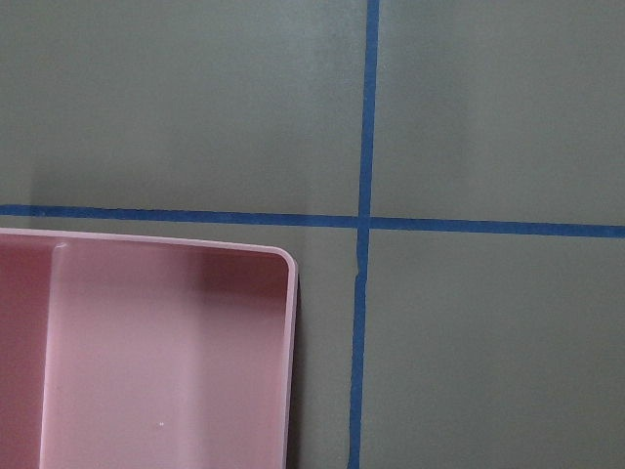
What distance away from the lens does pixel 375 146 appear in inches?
15.48

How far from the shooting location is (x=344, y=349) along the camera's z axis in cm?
39.3

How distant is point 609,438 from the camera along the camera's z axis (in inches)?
14.79

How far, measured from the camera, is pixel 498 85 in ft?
1.27

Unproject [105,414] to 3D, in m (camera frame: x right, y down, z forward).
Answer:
(-0.187, 0.164, 0.406)

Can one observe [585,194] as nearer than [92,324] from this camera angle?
Yes

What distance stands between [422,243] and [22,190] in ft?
1.20

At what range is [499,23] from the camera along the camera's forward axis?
1.270 feet

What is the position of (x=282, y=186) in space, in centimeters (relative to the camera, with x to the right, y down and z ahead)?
(-2.7, -4.1, 39.9)

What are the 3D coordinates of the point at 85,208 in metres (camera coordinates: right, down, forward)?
(-0.208, -0.022, 0.412)

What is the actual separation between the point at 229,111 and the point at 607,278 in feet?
1.16

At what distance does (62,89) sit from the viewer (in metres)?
0.41

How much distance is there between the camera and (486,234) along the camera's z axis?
1.264ft

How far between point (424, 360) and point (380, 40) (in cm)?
28.0

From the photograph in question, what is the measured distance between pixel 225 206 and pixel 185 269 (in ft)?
0.22

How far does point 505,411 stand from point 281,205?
0.852 feet

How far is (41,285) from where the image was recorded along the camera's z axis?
40.1 centimetres

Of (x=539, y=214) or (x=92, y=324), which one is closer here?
(x=539, y=214)

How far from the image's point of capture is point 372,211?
39.3 cm

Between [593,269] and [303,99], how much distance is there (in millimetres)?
286
